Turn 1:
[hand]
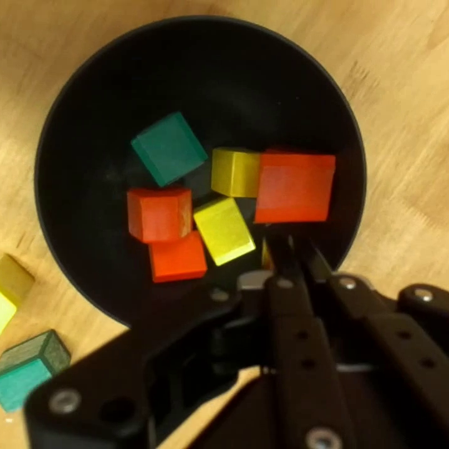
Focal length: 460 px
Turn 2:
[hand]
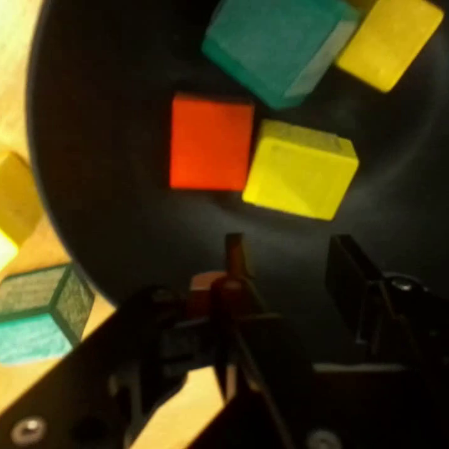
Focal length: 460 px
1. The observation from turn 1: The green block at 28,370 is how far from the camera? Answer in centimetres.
Looks like 28.8 cm.
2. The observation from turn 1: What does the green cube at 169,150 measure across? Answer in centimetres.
3.4 cm or so.
